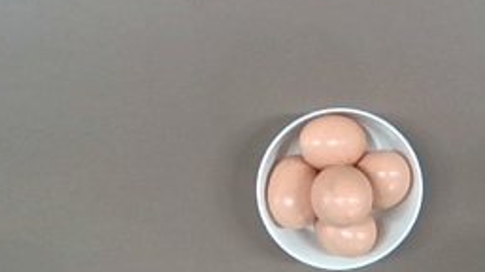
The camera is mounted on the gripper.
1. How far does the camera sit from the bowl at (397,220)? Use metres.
0.532 metres
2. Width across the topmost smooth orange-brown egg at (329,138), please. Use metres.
0.046 metres
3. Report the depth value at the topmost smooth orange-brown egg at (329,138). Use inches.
20.3 inches
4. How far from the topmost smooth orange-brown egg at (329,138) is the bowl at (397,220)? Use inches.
3.2 inches
